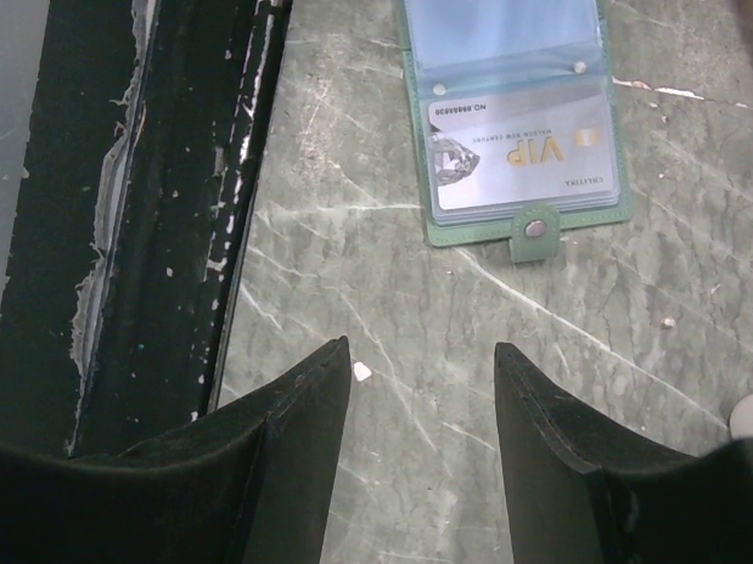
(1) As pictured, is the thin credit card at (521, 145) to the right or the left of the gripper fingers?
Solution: Right.
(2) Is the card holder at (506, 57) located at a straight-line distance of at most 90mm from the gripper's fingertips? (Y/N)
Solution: N.
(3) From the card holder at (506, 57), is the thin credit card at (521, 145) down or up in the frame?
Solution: Down.
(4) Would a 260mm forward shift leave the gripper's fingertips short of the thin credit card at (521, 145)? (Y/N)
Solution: N.
